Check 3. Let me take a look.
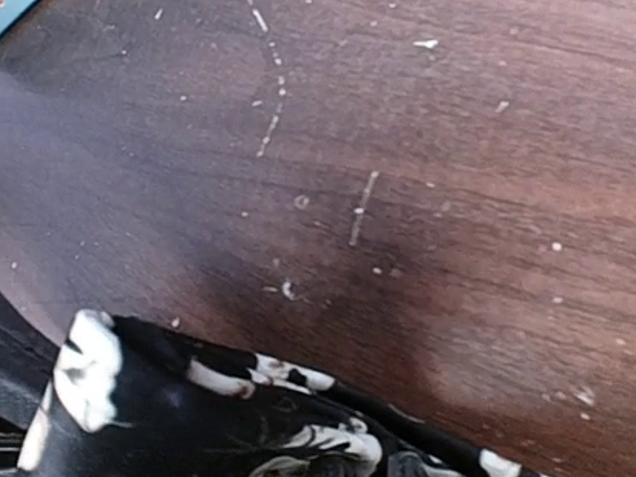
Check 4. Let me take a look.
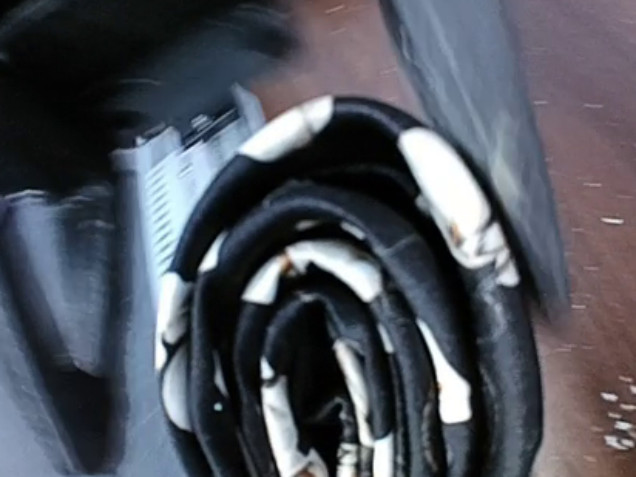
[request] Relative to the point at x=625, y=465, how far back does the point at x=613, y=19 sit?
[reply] 9 cm
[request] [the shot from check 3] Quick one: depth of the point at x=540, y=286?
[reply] 10 cm
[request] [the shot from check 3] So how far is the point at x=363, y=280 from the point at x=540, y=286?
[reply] 4 cm
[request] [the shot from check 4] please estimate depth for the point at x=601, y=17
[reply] 29 cm
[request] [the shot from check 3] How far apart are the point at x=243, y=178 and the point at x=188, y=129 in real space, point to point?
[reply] 3 cm
